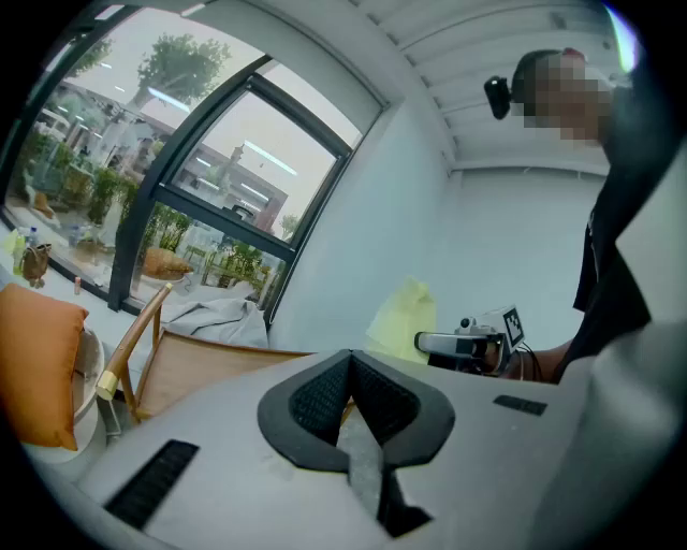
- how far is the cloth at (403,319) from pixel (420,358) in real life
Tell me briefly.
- Going straight from pixel (420,358) to the cloth at (403,319) covers 2.6 in.
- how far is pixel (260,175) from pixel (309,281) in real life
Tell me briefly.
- Going straight from pixel (309,281) to pixel (260,175) covers 26.4 in.
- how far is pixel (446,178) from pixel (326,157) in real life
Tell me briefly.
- Going straight from pixel (326,157) to pixel (446,178) covers 52.2 in.
